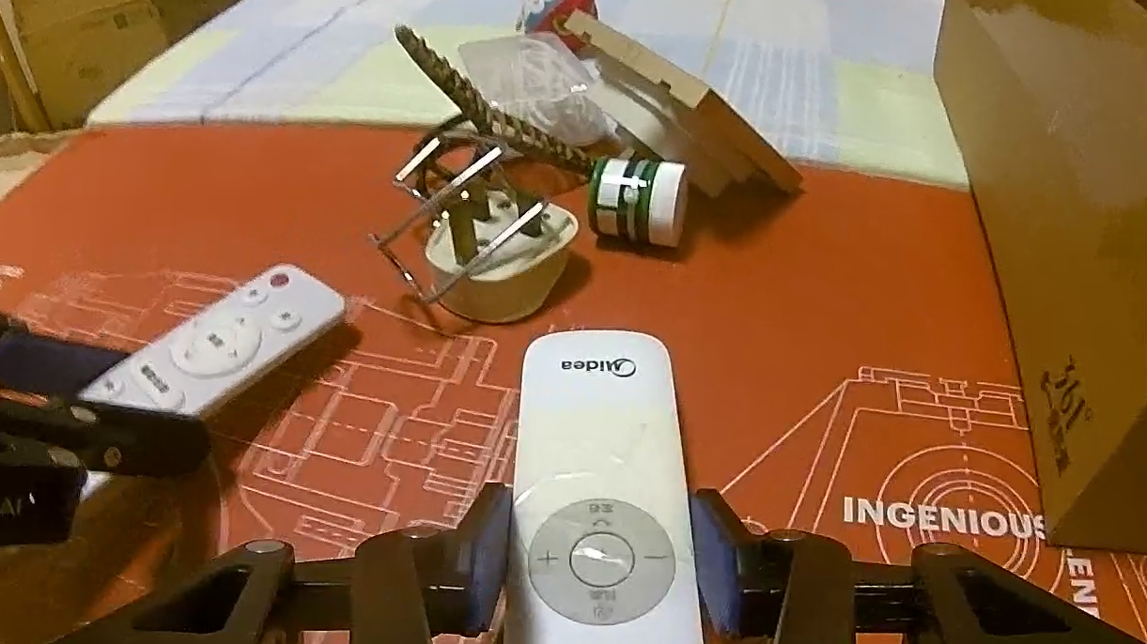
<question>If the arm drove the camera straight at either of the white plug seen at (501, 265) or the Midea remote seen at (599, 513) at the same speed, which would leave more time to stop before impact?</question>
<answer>the white plug</answer>
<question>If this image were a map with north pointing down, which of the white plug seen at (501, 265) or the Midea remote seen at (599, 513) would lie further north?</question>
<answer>the Midea remote</answer>
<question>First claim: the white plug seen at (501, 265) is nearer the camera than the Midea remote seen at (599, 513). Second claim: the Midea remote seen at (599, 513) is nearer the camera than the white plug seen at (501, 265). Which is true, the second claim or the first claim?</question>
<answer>the second claim</answer>
